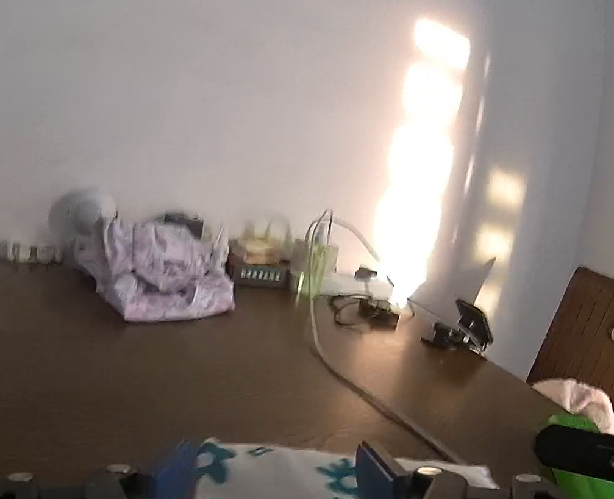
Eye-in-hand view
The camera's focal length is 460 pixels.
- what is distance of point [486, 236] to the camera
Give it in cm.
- Approx. 108.0 centimeters.
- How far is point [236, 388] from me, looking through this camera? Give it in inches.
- Approx. 15.0 inches.
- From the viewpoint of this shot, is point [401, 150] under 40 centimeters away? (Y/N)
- N.
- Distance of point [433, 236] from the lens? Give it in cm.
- Approx. 102.1 centimeters.
